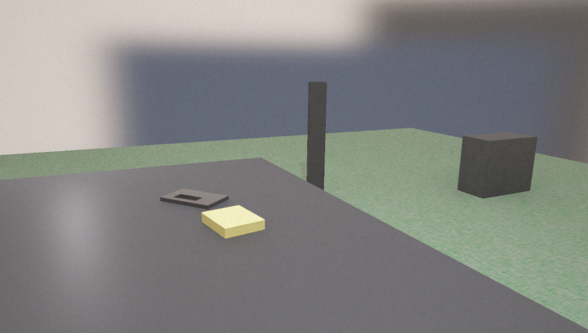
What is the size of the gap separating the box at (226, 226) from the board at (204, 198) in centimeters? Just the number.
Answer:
6.4
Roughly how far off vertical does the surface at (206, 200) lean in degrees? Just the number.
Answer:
90
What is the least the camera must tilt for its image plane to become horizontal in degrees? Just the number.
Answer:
77
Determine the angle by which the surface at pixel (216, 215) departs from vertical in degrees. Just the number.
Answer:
90
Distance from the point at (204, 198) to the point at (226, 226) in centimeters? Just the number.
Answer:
21.5
